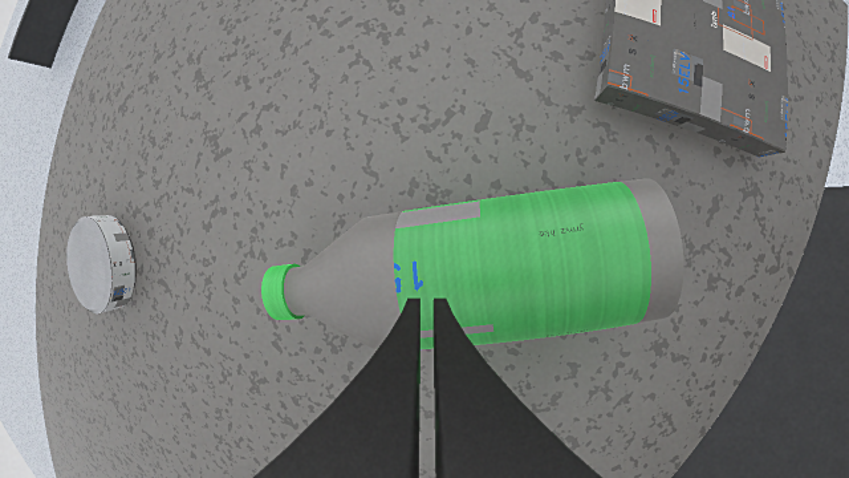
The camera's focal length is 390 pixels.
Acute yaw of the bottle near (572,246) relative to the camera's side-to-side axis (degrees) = 8 deg
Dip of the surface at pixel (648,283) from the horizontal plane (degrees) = 15 deg
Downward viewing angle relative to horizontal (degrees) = 78 deg
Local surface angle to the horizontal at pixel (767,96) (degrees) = 0 deg
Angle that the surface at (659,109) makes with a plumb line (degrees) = 1 deg
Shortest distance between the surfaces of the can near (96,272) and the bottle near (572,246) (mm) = 171 mm
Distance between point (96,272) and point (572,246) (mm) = 342 mm
